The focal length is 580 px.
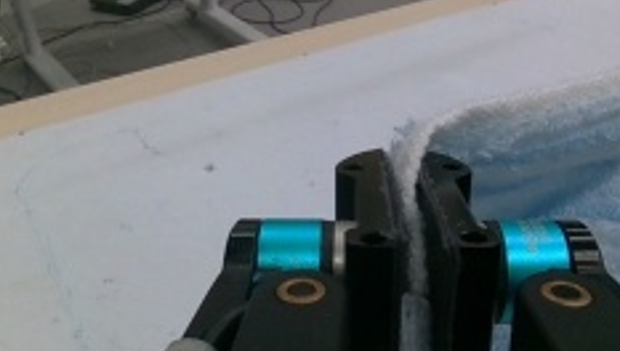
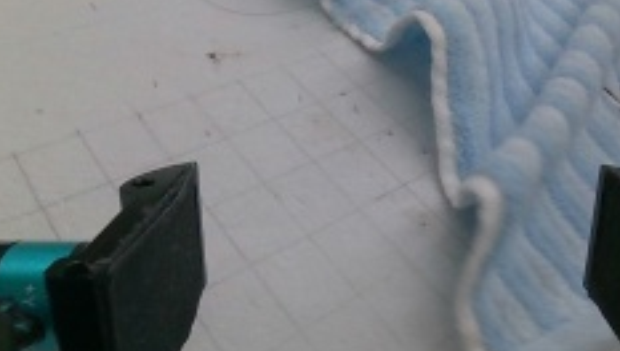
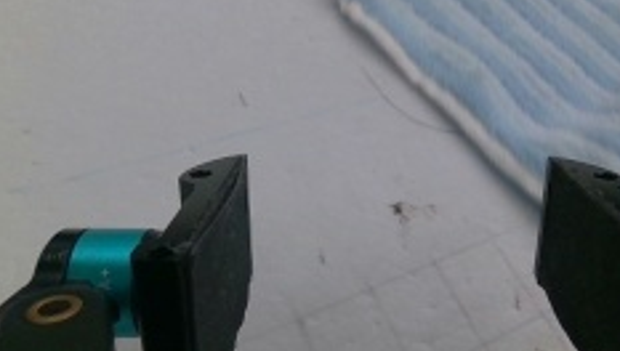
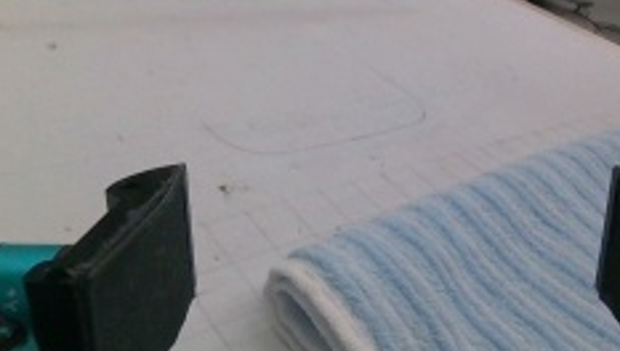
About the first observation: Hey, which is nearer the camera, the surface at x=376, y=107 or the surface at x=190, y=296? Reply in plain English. The closer one is the surface at x=190, y=296.
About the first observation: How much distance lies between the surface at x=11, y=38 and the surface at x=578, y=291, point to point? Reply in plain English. About 2.13 metres apart.
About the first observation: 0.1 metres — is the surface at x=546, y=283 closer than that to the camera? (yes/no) yes
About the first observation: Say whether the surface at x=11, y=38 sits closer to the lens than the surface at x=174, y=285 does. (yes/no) no
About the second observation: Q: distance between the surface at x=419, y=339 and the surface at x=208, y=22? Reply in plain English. Looks like 0.16 metres.
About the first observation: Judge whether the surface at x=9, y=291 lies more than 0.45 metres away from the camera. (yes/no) no
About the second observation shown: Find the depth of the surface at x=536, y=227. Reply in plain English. It's 0.18 metres away.
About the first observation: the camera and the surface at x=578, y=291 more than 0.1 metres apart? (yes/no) no
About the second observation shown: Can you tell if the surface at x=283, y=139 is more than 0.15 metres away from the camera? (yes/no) yes
